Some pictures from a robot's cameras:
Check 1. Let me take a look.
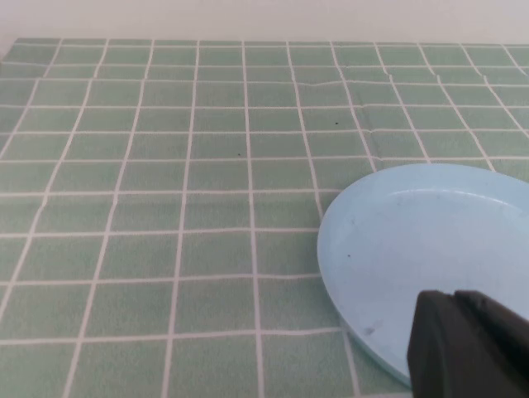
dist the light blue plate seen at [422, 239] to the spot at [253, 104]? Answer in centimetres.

Approx. 20.1cm.

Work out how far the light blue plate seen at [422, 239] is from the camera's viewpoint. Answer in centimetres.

Approx. 33.0cm.

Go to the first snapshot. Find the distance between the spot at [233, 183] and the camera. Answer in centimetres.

Approx. 37.2cm.

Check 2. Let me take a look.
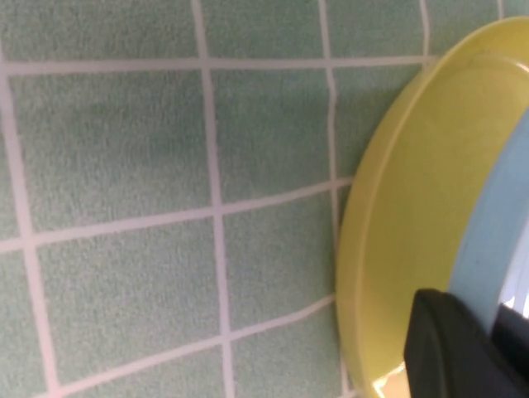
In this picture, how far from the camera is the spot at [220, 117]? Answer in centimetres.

Approx. 15.4cm.

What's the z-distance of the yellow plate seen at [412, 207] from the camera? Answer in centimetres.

Approx. 19.7cm.

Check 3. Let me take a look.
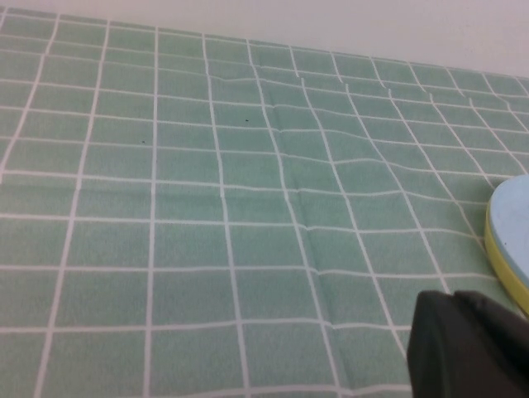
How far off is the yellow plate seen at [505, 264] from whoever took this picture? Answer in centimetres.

Approx. 33.6cm.

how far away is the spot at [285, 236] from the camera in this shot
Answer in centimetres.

Approx. 33.1cm.

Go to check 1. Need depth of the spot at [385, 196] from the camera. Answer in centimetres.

Approx. 35.9cm.

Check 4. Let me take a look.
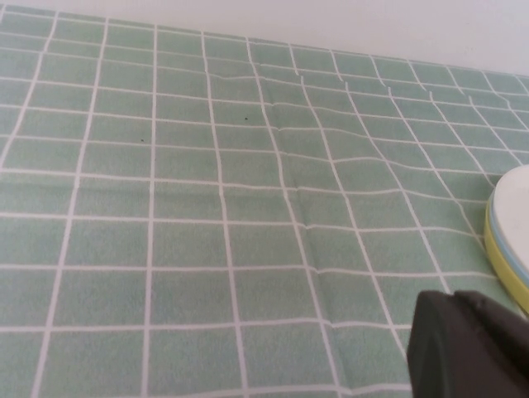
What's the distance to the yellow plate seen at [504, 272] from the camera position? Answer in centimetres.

Approx. 33.5cm.

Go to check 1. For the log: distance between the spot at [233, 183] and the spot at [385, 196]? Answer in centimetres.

Approx. 11.1cm.

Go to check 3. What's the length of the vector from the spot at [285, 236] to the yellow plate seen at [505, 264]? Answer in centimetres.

Approx. 14.7cm.

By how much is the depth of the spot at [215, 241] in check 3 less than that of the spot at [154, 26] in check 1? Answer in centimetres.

21.0cm.

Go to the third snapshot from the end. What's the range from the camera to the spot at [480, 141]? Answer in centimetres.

Approx. 21.1cm.

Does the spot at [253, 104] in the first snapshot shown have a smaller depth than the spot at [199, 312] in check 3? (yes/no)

No.

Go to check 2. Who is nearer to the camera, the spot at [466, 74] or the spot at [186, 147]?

The spot at [186, 147].

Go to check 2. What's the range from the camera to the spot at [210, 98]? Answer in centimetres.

Approx. 15.2cm.

